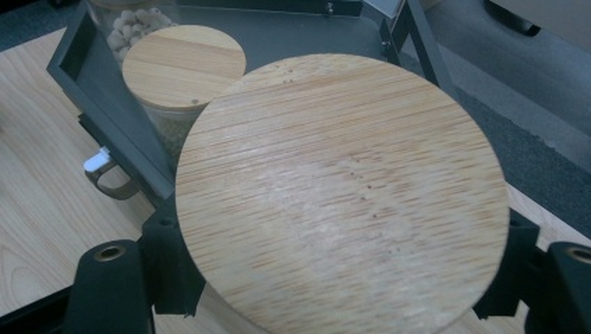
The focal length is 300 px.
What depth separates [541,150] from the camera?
1.263 m

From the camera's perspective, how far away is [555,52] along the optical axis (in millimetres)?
1607

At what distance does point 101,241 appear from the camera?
311 mm

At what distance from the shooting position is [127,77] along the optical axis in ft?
0.535

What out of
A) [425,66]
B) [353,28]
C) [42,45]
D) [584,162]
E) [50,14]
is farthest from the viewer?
[50,14]

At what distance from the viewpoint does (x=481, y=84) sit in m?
1.425

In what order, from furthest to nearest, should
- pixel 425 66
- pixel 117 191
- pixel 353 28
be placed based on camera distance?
1. pixel 353 28
2. pixel 117 191
3. pixel 425 66

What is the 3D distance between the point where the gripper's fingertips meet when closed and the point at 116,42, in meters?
0.217

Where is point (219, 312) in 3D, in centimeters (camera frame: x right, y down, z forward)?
(-7.2, 13.8, 28.7)

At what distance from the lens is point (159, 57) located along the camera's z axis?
0.566 ft

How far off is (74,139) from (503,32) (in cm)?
203.8

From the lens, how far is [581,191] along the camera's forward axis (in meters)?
1.182

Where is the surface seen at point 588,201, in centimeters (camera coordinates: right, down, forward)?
(113.3, 13.1, 116.3)

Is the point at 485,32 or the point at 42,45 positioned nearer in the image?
the point at 42,45

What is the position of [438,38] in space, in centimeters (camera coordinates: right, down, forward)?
(75.1, -67.6, 157.8)

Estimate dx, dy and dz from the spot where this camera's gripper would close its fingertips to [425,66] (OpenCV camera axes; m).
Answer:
(0.095, -0.087, 0.126)

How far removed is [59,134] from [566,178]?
1.613 meters

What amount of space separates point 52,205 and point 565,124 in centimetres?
181.1

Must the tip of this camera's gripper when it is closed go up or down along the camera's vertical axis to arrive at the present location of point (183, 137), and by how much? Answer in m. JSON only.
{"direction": "up", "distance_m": 0.025}

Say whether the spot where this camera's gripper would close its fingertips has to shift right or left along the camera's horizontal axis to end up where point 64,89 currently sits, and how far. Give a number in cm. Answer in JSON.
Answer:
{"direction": "left", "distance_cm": 18.8}

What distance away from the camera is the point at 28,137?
14.24 inches

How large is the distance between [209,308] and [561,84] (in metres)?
1.911

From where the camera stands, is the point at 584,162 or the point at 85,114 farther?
the point at 584,162

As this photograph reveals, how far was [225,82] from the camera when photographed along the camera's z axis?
0.553ft

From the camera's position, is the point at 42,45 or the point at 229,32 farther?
the point at 42,45

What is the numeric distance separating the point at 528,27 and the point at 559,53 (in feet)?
0.736

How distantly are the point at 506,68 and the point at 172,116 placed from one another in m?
1.804
